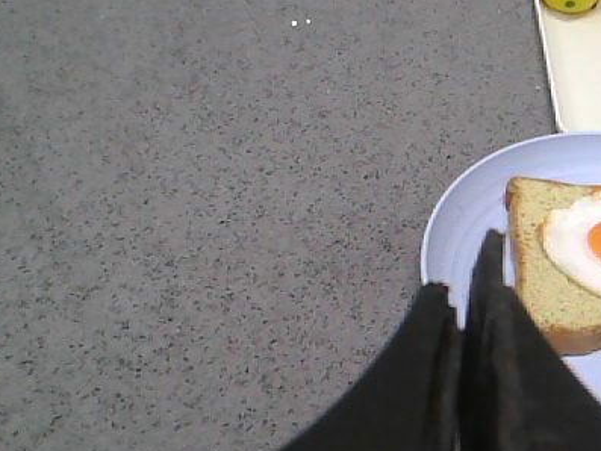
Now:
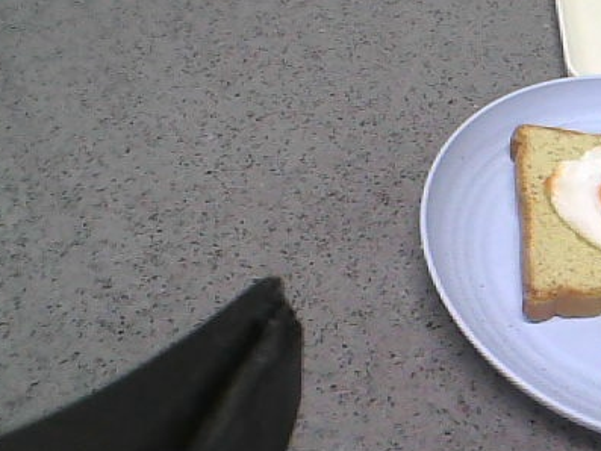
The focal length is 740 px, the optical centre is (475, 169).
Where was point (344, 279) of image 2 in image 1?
[349, 320]
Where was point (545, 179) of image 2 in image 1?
[537, 226]
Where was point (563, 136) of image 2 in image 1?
[554, 188]
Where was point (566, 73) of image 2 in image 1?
[557, 130]
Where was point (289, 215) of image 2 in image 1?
[297, 261]
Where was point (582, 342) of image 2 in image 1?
hidden
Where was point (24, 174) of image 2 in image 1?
[49, 224]
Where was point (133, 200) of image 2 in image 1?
[151, 248]
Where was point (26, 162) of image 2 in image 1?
[50, 213]
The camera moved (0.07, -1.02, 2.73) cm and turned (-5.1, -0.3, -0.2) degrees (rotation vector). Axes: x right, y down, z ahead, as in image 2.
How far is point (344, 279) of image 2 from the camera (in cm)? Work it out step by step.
In image 1: (349, 320)
Lens distortion: small
Corrected for the turn = (349, 320) rotated by (5.1, 0.3, 0.2) degrees = (354, 252)
Disparity in y = 252 - 279 = -27 px
Pixels from centre = 252 - 169 = 83 px
Depth = (focal length * move down - pixels from centre * move ahead) / disparity = (740 * (-1.02) - 83 * 2.73) / (-27) = (-754.8 - 226.59) / (-27) = -981.39 / (-27) = 36.3 cm
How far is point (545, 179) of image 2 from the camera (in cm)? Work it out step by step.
In image 1: (537, 226)
Lens distortion: small
Corrected for the turn = (537, 226) rotated by (5.1, 0.3, 0.2) degrees = (541, 160)
Disparity in y = 160 - 179 = -19 px
Pixels from centre = 160 - 169 = -9 px
Depth = (focal length * move down - pixels from centre * move ahead) / disparity = (740 * (-1.02) - (-9) * 2.73) / (-19) = (-754.8 - (-24.57)) / (-19) = -730.23 / (-19) = 38.4 cm
